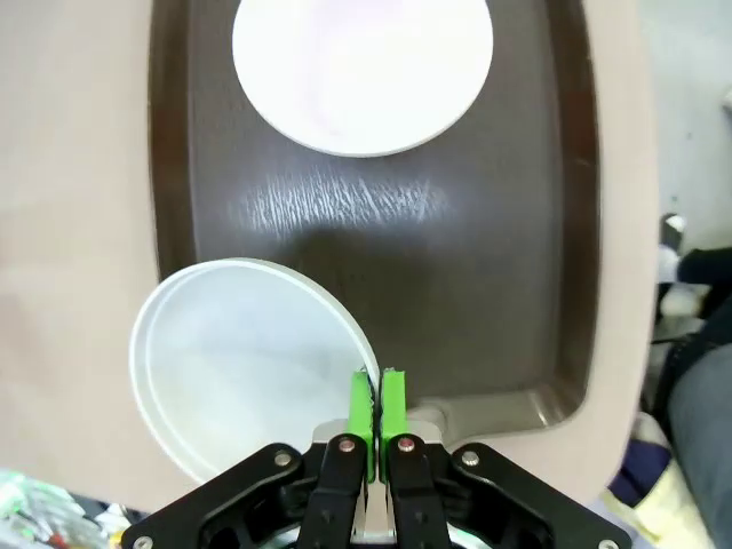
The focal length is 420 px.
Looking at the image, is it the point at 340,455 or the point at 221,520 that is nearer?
the point at 221,520

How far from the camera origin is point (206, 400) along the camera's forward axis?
7.39 inches

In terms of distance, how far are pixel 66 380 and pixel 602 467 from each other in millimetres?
490

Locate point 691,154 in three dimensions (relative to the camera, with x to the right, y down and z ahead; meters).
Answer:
(1.092, -0.440, 1.073)

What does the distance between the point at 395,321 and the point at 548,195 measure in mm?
134

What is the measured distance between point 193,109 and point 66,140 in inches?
4.77

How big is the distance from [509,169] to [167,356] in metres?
0.228

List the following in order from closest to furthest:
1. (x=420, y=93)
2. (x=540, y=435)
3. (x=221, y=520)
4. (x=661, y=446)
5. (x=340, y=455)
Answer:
(x=221, y=520) → (x=340, y=455) → (x=420, y=93) → (x=540, y=435) → (x=661, y=446)

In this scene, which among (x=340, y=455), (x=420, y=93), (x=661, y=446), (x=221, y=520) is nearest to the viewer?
(x=221, y=520)

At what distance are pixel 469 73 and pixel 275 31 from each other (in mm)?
78

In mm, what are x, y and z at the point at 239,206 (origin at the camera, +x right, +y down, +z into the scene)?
(-87, -51, 260)

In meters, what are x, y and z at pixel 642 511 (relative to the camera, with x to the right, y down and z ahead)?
(0.617, 0.521, 0.702)

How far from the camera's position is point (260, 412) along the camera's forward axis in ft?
0.623

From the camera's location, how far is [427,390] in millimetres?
288

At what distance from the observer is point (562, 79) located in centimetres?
23.7

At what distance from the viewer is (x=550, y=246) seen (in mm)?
264

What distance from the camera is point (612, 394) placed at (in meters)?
0.291

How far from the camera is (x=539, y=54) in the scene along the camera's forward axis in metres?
0.236

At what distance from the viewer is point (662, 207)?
111.9 centimetres

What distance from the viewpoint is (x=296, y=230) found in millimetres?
263

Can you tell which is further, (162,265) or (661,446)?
(661,446)

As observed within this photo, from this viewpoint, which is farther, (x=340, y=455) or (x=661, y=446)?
(x=661, y=446)

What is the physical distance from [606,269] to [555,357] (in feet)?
0.246
